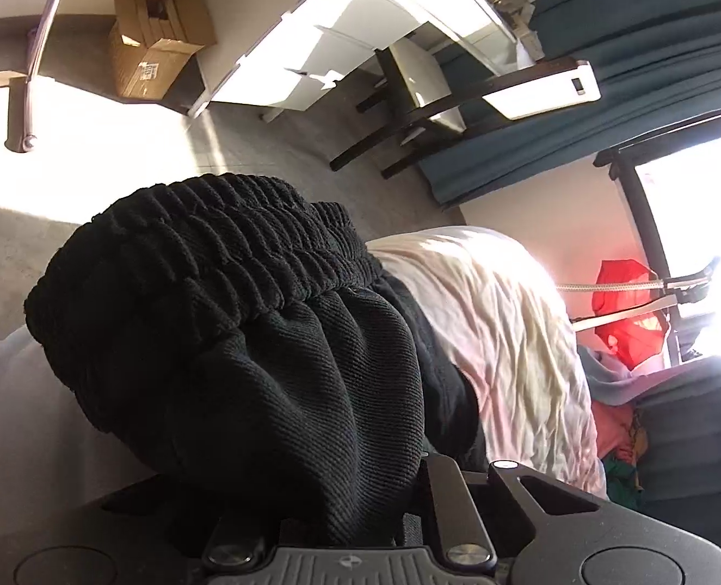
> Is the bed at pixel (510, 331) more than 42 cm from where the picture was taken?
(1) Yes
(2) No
(1) Yes
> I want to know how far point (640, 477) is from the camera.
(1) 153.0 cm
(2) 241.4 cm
(1) 153.0 cm
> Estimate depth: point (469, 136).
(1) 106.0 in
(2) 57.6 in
(2) 57.6 in
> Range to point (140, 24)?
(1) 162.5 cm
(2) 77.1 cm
(2) 77.1 cm
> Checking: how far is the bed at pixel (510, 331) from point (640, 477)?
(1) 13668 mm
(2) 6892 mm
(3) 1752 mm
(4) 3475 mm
(3) 1752 mm
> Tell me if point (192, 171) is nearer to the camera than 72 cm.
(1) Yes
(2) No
(2) No
